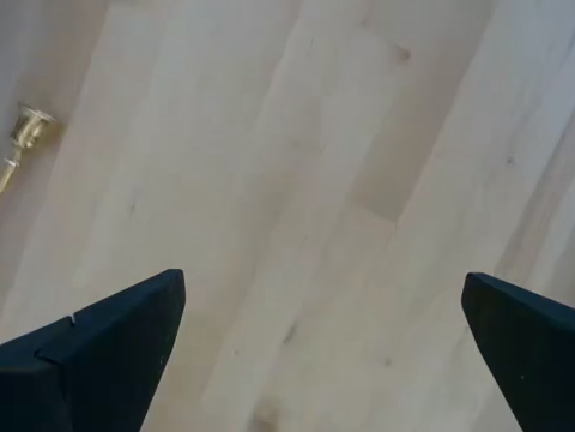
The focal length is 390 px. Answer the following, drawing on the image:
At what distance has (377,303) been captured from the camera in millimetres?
329

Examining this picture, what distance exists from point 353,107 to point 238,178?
0.11 metres

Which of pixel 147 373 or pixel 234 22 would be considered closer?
pixel 147 373

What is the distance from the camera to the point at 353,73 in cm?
30.7

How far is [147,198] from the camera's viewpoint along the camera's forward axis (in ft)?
1.04

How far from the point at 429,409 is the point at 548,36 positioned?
12.84 inches

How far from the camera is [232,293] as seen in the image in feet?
1.07

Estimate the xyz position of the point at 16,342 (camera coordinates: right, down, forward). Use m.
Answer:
(-0.046, 0.021, 0.064)

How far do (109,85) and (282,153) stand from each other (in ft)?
0.48

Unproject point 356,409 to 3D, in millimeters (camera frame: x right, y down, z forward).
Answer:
(61, 171, 340)

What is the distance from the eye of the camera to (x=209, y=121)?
31.0 cm

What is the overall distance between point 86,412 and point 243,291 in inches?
10.33

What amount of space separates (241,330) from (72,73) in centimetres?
24.8

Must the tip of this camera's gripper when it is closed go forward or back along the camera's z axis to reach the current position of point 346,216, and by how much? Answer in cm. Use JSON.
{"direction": "forward", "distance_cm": 21.0}

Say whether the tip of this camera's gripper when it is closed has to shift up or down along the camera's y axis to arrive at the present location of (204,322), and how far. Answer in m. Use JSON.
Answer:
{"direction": "down", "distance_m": 0.070}

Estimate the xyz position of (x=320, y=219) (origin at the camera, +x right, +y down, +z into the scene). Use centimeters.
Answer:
(2.7, 0.2, 32.0)

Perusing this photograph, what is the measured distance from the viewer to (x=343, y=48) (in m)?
0.30

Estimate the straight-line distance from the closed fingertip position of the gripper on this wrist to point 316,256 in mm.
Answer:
215

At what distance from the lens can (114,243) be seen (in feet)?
1.05

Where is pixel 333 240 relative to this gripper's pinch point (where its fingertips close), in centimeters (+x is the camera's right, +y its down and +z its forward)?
(2.8, 0.0, 21.2)

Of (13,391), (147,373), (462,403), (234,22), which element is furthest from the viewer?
(462,403)

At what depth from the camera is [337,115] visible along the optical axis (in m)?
0.31

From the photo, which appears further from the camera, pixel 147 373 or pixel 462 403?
pixel 462 403

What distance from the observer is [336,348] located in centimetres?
33.3

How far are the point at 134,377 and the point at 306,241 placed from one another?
0.25 metres

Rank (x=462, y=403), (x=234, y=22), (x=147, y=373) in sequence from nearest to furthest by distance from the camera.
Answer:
1. (x=147, y=373)
2. (x=234, y=22)
3. (x=462, y=403)

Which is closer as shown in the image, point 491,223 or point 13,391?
point 13,391
